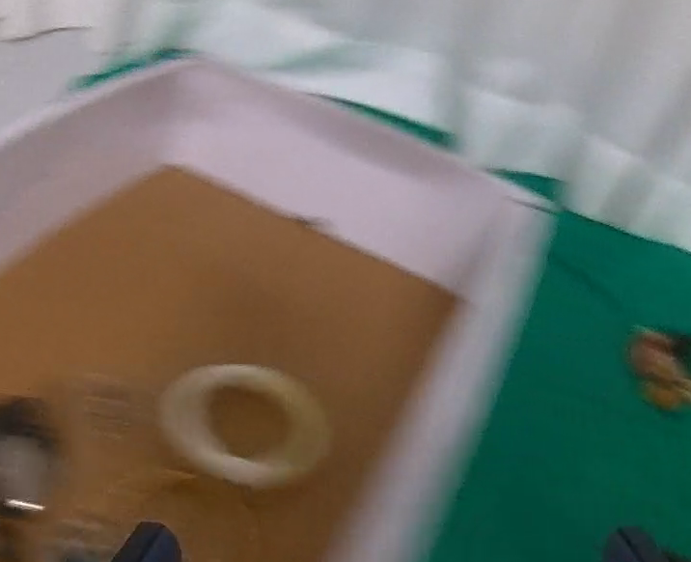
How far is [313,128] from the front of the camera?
43.8 cm

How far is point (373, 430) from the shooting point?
348 mm

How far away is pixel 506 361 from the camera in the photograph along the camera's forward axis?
1.398 ft

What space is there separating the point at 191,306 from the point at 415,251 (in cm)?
17.4

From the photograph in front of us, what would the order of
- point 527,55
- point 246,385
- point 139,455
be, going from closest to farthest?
point 139,455, point 246,385, point 527,55

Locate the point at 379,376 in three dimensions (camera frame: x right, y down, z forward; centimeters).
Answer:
(2.2, 6.1, 38.1)

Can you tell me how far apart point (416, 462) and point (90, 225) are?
0.32m

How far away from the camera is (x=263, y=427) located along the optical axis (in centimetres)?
32.9

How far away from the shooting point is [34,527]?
9.74 inches

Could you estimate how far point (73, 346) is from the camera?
33.7 centimetres

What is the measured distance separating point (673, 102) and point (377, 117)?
332 millimetres

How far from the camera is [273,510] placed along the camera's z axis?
0.955 feet

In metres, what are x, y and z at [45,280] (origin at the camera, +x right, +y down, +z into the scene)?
(-0.203, -0.006, 0.370)

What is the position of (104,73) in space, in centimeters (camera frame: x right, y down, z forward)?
(-28.9, -25.6, 64.8)

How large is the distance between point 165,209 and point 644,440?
0.41m

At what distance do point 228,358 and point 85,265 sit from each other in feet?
0.42

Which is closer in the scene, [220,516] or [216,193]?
[220,516]

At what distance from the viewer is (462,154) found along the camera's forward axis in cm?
64.5

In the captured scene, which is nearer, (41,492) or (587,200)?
(41,492)

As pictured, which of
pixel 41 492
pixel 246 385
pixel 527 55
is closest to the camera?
pixel 41 492

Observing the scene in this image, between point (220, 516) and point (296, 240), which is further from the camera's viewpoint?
point (296, 240)

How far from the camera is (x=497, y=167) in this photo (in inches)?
26.13

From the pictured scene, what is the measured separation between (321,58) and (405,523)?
58.0cm
